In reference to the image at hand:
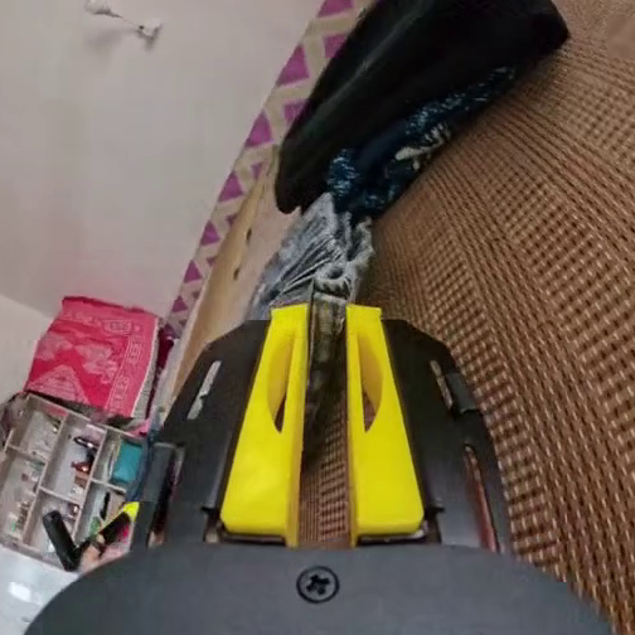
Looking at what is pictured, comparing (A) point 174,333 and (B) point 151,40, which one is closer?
(B) point 151,40

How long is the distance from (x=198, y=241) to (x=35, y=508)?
9.216 feet

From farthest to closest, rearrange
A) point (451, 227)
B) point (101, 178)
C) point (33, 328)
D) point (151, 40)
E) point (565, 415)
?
point (33, 328), point (101, 178), point (151, 40), point (451, 227), point (565, 415)

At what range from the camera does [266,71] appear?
1.79m

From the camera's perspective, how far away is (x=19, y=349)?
3.13 metres

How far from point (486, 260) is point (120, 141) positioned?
2.68 m

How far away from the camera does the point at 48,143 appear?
209.0 cm

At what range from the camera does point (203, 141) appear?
6.983 ft

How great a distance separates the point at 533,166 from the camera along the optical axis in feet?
0.74

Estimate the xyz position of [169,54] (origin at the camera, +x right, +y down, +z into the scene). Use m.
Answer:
(-0.898, -1.565, 1.711)

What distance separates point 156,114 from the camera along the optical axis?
198.7 cm

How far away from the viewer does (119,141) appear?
2.12m

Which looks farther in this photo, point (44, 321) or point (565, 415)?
point (44, 321)

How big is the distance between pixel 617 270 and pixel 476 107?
0.25m

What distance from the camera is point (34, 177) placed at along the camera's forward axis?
7.521 ft

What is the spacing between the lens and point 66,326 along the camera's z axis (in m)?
3.06

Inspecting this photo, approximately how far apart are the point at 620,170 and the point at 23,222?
3.90 m

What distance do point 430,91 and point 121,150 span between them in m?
2.57

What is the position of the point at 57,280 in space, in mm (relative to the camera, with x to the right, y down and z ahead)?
(-2666, -377, 3115)

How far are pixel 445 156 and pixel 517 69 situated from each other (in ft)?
0.39

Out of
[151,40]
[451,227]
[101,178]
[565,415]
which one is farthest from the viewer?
[101,178]

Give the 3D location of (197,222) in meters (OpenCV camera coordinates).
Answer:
(-0.914, -0.719, 2.587)

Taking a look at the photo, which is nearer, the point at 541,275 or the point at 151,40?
the point at 541,275
